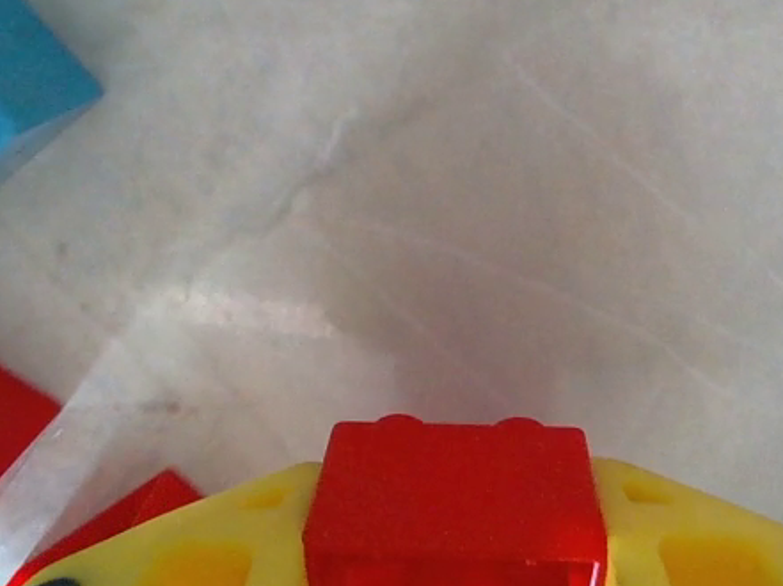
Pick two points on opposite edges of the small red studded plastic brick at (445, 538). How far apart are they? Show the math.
True span ≈ 3.0 cm
Edges: (304, 538), (606, 538)
Span in pixels = 606 - 304 = 302 px
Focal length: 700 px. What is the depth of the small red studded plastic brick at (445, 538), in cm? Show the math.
Depth = focal length × true span / span in pixels = 700 × 3.0 / 302 = 7.0 cm
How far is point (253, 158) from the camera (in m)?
0.097
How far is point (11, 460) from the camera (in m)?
0.108
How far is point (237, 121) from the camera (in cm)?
9.5
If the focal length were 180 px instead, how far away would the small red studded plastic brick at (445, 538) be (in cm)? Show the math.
Depth = focal length × true span / span in pixels = 180 × 3.0 / 302 = 1.8 cm
